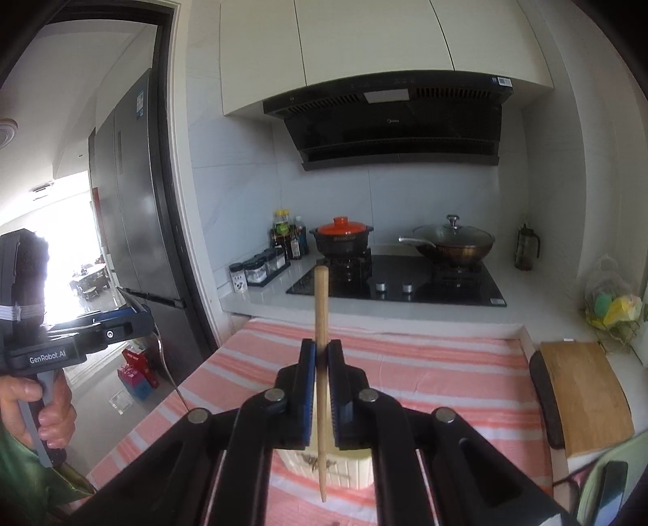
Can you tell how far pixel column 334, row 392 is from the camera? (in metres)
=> Approximately 0.081m.
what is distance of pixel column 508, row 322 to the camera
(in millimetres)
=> It's roughly 532mm from the lens.
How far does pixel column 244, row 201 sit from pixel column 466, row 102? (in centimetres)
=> About 99.5cm apart.
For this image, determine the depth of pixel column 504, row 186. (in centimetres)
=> Looks like 82.8cm.
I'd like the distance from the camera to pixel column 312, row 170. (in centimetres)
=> Depth: 109.1cm.
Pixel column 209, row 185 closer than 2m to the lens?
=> Yes.
